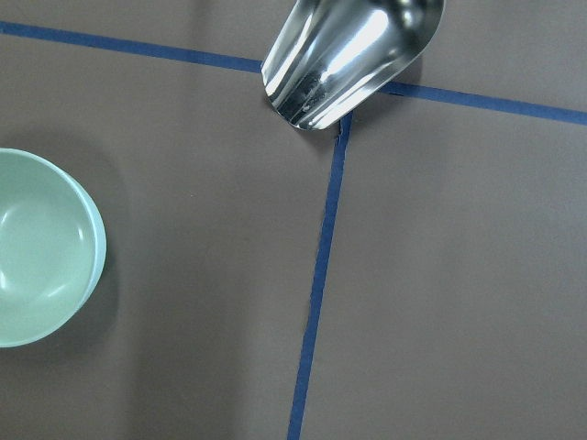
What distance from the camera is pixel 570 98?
0.338 meters

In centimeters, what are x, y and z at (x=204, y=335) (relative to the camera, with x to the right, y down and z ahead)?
(-7.3, 9.6, 34.6)

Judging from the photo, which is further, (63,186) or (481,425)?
(481,425)

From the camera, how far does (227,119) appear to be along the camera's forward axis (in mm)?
343

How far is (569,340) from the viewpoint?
13.42 inches

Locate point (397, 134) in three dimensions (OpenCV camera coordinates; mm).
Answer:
(83, -68, 341)

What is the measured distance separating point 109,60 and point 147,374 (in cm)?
25.8

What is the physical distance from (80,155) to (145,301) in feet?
0.428

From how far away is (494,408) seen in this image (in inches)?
13.47

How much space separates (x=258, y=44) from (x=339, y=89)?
0.260 feet

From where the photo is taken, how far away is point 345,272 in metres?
0.343

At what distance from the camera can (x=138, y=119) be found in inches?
13.56

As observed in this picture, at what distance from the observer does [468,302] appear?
1.122 ft

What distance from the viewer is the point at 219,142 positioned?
1.127 feet

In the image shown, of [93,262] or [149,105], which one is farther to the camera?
[149,105]

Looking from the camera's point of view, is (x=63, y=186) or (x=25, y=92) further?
(x=25, y=92)

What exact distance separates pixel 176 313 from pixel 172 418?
0.284 feet

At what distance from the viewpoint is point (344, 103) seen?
12.62 inches

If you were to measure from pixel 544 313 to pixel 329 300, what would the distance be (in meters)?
0.173

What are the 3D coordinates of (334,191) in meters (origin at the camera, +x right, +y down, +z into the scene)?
(0.032, -0.022, 0.343)

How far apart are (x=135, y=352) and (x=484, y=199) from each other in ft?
1.015
